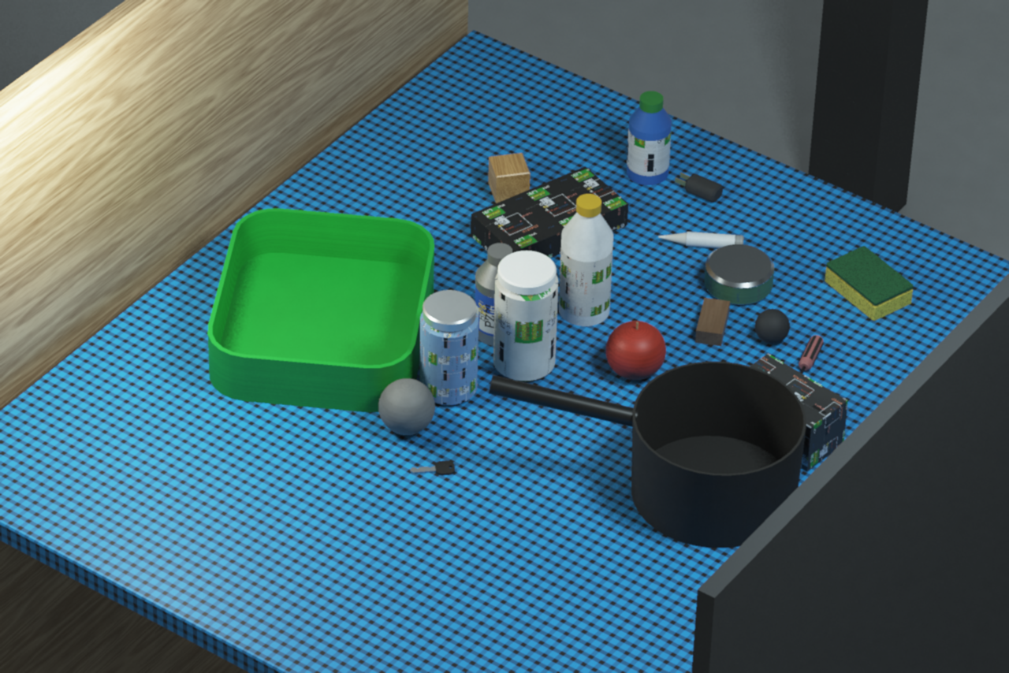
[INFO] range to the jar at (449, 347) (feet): 16
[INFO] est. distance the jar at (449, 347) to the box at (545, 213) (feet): 1
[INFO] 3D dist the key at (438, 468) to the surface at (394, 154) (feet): 2
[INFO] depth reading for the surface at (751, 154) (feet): 17
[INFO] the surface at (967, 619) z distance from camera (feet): 15
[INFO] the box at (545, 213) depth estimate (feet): 17
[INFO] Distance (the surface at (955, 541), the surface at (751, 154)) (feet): 3
